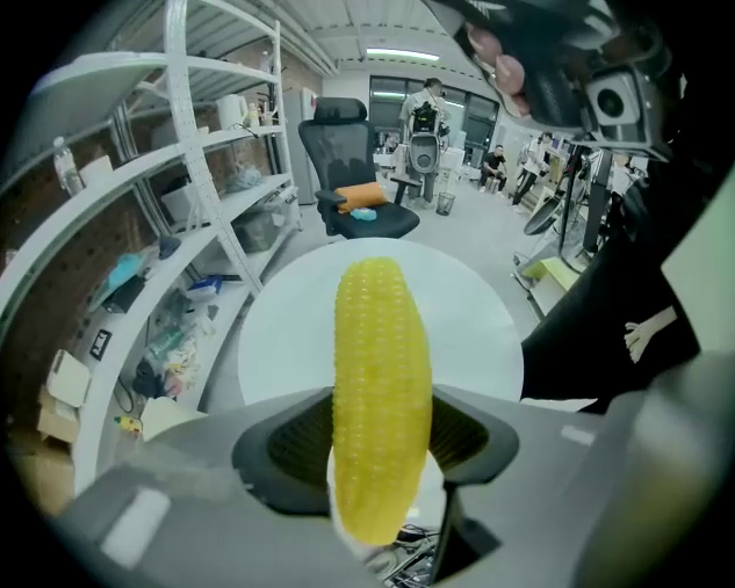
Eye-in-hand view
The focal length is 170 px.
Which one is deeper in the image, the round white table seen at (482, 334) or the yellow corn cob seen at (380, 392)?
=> round white table
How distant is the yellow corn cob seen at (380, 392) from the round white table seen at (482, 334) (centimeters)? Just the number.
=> 27
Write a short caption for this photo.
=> A gripper holds a yellow corn cob above a round white table in a cluttered workroom.
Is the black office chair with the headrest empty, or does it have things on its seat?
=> It has things on it
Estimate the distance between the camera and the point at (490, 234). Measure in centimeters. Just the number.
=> 188
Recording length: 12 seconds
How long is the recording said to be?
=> The recording is said to be 12 seconds long.
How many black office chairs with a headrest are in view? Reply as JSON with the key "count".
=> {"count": 1}
